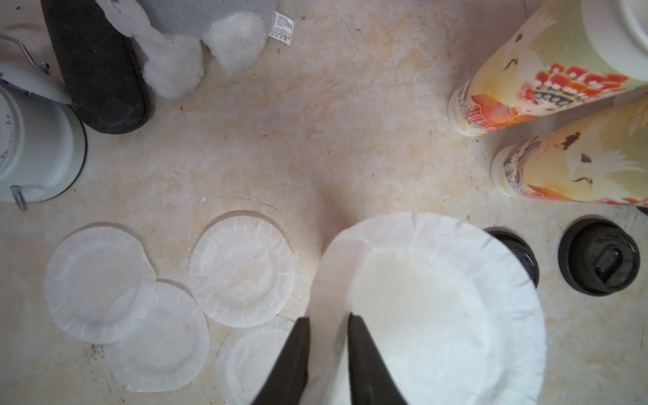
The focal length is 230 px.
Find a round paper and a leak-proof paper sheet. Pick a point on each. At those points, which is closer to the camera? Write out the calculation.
Round paper: pixel (241, 266), depth ≈ 26.5 cm
Leak-proof paper sheet: pixel (439, 290), depth ≈ 10.2 cm
Compare the depths: 10.2 < 26.5
Closer: leak-proof paper sheet
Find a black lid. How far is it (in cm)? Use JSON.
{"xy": [597, 250], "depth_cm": 26.9}
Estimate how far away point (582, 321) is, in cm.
28.7
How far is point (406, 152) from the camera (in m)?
0.277
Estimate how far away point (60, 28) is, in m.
0.223
